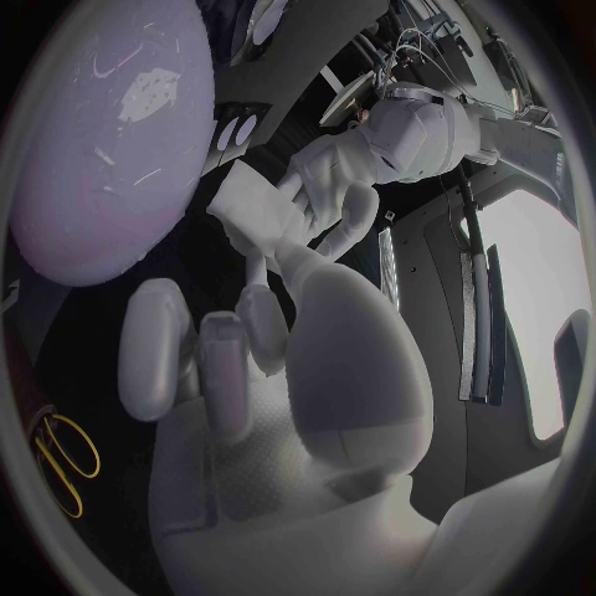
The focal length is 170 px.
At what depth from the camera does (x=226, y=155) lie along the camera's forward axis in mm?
358

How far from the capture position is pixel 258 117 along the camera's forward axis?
1.104 feet

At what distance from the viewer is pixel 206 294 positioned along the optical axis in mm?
601

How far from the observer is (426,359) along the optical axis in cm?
135.3
